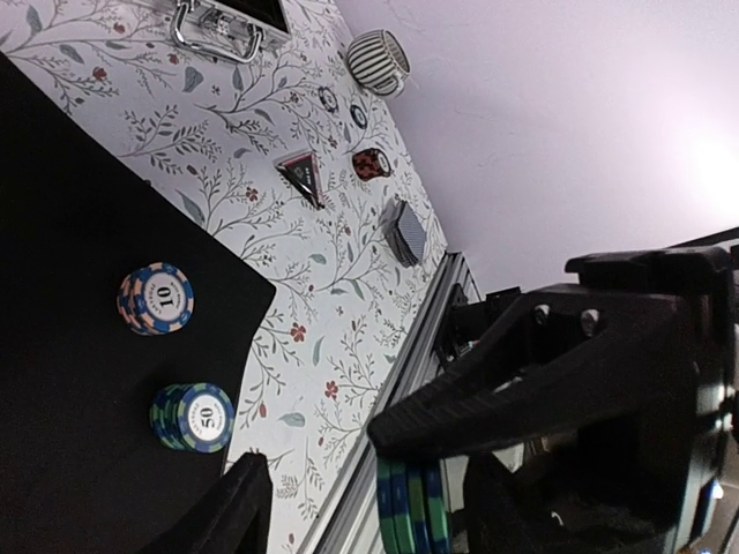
**Question:** Which of the point at (576, 117) and the point at (321, 187) is the camera farther from? Format: JSON
**Answer:** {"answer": "point at (576, 117)"}

**Question:** The point at (284, 99) is how far from the camera in centimetres? Format: JSON
**Answer:** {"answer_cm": 39.4}

**Question:** Not the pixel distance, the real one: how far is the point at (576, 117) from the point at (137, 129) in centimetres? Format: JSON
**Answer:** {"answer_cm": 67.8}

